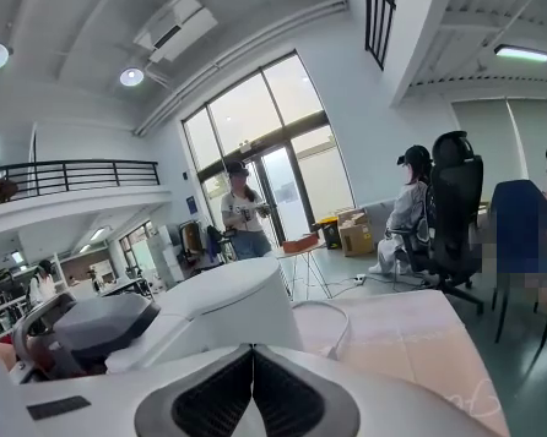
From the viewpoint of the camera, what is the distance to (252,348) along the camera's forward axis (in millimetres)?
86

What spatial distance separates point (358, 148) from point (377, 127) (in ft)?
1.699

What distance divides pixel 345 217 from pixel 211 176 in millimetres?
3352

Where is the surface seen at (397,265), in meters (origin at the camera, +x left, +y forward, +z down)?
(-1.337, 1.762, 0.445)

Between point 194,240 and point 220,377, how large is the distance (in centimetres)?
479.5

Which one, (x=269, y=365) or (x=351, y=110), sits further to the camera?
(x=351, y=110)

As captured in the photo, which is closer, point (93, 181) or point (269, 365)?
point (269, 365)

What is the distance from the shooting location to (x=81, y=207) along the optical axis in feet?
9.114

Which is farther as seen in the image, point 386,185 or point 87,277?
point 87,277

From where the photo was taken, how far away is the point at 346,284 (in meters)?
2.015

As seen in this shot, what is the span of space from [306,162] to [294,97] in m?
1.485

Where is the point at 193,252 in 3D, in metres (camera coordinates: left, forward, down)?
(2.063, 4.406, 0.844)

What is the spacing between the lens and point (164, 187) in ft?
15.736

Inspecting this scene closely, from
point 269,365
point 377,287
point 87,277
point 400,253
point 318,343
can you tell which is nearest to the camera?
point 269,365

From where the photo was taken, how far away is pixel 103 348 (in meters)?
0.065

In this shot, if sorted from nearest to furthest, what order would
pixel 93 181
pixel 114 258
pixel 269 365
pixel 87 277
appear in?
pixel 269 365 < pixel 93 181 < pixel 87 277 < pixel 114 258

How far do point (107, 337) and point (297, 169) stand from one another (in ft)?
14.011

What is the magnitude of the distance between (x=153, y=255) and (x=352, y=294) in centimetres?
523.4

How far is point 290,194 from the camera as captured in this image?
4.265 meters

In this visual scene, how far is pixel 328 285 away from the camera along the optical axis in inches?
84.44

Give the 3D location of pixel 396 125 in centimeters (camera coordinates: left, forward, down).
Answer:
(-221.5, 299.4, -173.6)

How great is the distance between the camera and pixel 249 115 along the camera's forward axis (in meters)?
4.219

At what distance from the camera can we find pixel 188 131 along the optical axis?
15.483 feet
